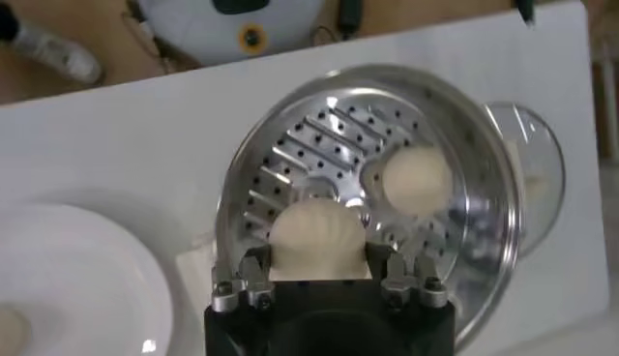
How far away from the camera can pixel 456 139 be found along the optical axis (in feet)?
1.178

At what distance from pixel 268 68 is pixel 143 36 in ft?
2.872

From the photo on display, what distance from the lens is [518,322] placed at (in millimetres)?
607

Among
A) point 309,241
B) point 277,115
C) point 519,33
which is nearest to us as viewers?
point 309,241

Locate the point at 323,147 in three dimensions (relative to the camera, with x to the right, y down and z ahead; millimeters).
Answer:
(13, -39, 347)

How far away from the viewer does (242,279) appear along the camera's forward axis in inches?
6.45

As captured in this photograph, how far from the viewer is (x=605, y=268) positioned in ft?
2.106

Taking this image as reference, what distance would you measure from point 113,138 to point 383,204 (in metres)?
0.371

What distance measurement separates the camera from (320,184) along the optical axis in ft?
1.143

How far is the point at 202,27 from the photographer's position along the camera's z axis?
90.7cm

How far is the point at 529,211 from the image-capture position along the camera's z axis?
0.589 metres

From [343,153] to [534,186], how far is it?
38.8cm

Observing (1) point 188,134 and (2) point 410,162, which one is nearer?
(2) point 410,162

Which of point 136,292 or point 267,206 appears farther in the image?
point 136,292

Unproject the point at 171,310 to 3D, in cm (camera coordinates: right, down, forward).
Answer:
(-19.9, 17.9, 45.0)

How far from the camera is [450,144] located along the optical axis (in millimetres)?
372

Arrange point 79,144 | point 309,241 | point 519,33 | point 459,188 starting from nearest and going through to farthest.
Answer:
1. point 309,241
2. point 459,188
3. point 79,144
4. point 519,33

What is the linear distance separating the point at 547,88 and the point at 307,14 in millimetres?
698

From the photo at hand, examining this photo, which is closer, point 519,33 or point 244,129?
point 244,129

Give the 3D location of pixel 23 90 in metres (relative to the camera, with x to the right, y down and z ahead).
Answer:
(-0.982, -0.317, 1.076)

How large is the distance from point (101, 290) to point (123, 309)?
0.131 ft

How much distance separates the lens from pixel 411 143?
369 millimetres

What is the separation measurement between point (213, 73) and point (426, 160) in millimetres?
315
